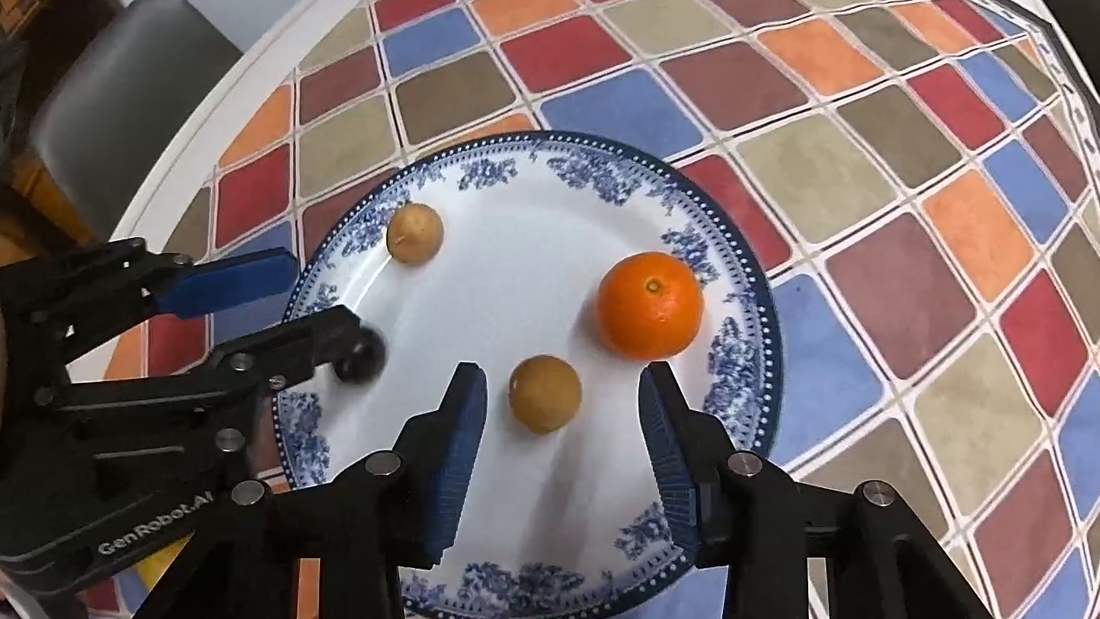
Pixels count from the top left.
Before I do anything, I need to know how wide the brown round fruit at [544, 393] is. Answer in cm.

2.6 cm.

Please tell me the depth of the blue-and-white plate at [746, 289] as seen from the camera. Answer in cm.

17.6 cm.

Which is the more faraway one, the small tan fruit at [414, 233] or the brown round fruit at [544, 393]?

The small tan fruit.

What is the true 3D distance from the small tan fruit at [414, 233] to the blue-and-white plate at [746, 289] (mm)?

142 mm.

